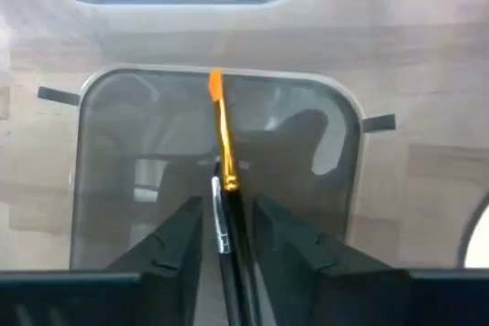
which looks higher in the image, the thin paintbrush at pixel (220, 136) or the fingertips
the thin paintbrush at pixel (220, 136)
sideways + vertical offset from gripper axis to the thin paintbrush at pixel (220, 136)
0.2 inches to the left; 0.9 inches up
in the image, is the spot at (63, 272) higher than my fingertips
no
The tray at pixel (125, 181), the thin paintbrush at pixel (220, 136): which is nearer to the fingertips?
thin paintbrush
